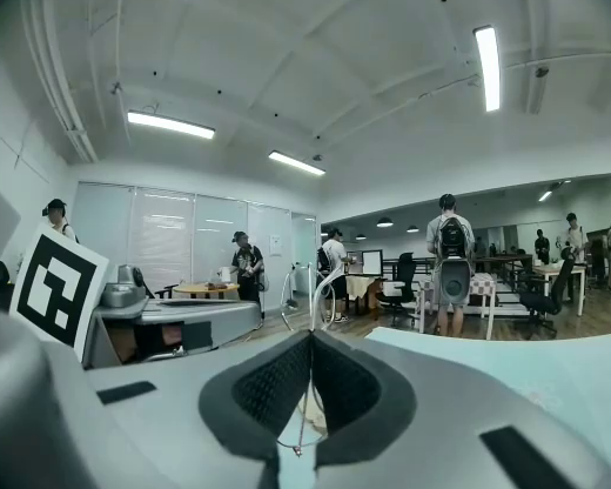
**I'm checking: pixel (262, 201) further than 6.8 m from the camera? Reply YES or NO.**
NO

